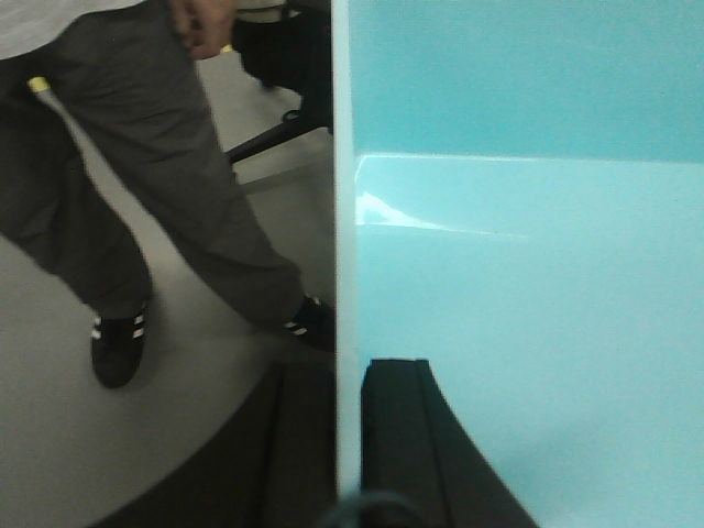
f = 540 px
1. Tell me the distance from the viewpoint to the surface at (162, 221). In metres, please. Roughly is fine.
around 0.79 m
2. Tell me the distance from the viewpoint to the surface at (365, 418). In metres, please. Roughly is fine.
around 0.09 m
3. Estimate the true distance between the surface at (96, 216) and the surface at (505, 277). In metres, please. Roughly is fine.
around 0.82 m
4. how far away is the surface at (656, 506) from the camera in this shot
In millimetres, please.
around 194 mm
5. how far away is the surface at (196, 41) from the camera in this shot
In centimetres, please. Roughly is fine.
around 67 cm
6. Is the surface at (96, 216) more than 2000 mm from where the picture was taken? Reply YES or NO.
NO
